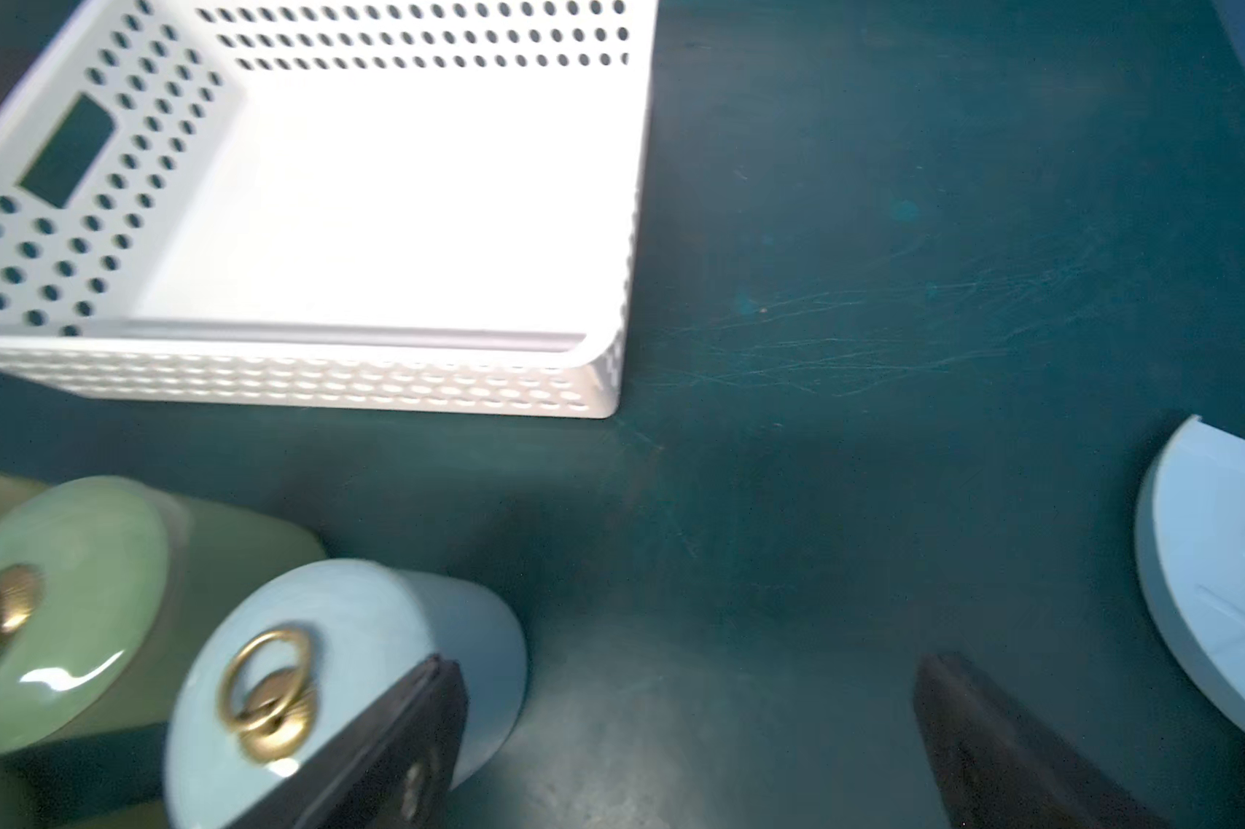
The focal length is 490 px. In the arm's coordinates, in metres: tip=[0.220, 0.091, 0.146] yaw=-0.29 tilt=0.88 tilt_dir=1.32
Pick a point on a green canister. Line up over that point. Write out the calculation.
Green canister: pixel (119, 569)
Spot straight below the gripper: (697, 669)
Error right in the image ≈ -0.192 m
Error up in the image ≈ 0.029 m
Image right, in the arm's axes = (cos(yaw), sin(yaw)) = (cos(-0.29), sin(-0.29)) = (0.958, -0.286)
Image up, in the arm's axes = (-sin(yaw), cos(yaw)) = (0.286, 0.958)
Move = error right × image right + error up × image up = -0.192 × (0.958, -0.286) + 0.029 × (0.286, 0.958) = (-0.176, 0.083) m
Goal = tip + move = (0.220, 0.091) + (-0.176, 0.083) = (0.044, 0.174) m
Distance to move = √((-0.176)² + 0.083²) = 0.195 m
Lined up already (within 0.02 m)? 0.195 ≥ 0.02, so no
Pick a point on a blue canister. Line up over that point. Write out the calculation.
Blue canister: pixel (323, 639)
Spot straight below the gripper: (697, 669)
Error right in the image ≈ -0.111 m
Error up in the image ≈ 0.010 m
Image right, in the arm's axes = (cos(yaw), sin(yaw)) = (cos(-0.29), sin(-0.29)) = (0.958, -0.286)
Image up, in the arm's axes = (-sin(yaw), cos(yaw)) = (0.286, 0.958)
Move = error right × image right + error up × image up = -0.111 × (0.958, -0.286) + 0.010 × (0.286, 0.958) = (-0.103, 0.041) m
Goal = tip + move = (0.220, 0.091) + (-0.103, 0.041) = (0.117, 0.132) m
Distance to move = √((-0.103)² + 0.041²) = 0.111 m
Lined up already (within 0.02 m)? 0.111 ≥ 0.02, so no
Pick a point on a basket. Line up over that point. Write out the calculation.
Basket: pixel (303, 205)
Spot straight below the gripper: (697, 669)
Error right in the image ≈ -0.263 m
Error up in the image ≈ 0.262 m
Image right, in the arm's axes = (cos(yaw), sin(yaw)) = (cos(-0.29), sin(-0.29)) = (0.958, -0.286)
Image up, in the arm's axes = (-sin(yaw), cos(yaw)) = (0.286, 0.958)
Move = error right × image right + error up × image up = -0.263 × (0.958, -0.286) + 0.262 × (0.286, 0.958) = (-0.177, 0.326) m
Goal = tip + move = (0.220, 0.091) + (-0.177, 0.326) = (0.043, 0.417) m
Distance to move = √((-0.177)² + 0.326²) = 0.371 m
Lined up already (within 0.02 m)? 0.371 ≥ 0.02, so no
